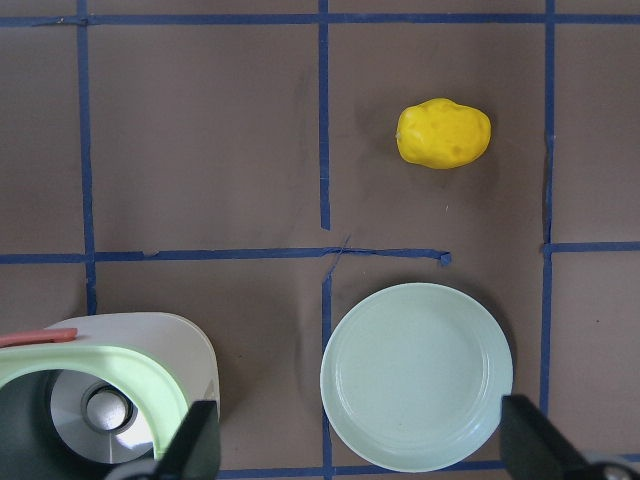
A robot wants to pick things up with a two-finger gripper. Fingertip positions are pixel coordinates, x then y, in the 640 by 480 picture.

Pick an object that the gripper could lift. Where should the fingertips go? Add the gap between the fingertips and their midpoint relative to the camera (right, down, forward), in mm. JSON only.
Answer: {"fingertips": [[426, 178], [452, 94]], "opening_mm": 86, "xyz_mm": [112, -99, 457]}

